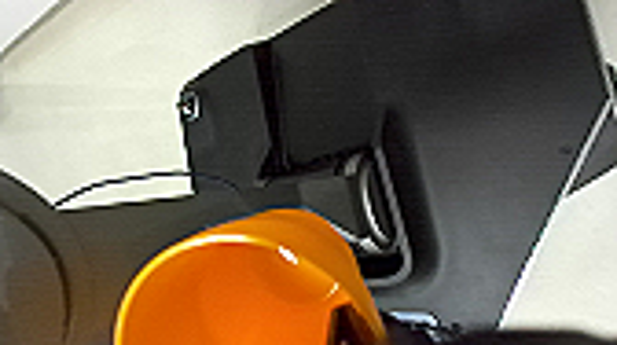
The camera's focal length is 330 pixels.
[request] If I drew a straight line from the surface at (104, 229) to the surface at (438, 200), how long would it be (centimeters)? Leave out the unit.
[reply] 35
[request] I want to know how far the dark panel at (442, 137) is from the camera. I need it in centimeters. Leave out the unit.
[reply] 40
[request] Find the distance between the orange bowl at (247, 280) and the dark panel at (442, 137). I need it in centimeters. Leave out the unit.
[reply] 32
[request] Say whether the orange bowl at (247, 280) is located less than 30 centimeters from the camera that shot this.
[reply] Yes
[request] How far would I have to move to get from the surface at (112, 266) to the surface at (387, 247) in a straight line (centimeters)? Leave out the unit.
[reply] 29
[request] Camera-to-surface at (490, 299) range (centimeters)? Leave out the unit.
[reply] 38
[request] depth of the surface at (104, 229)
I need it in centimeters. Leave out the unit.
[reply] 21
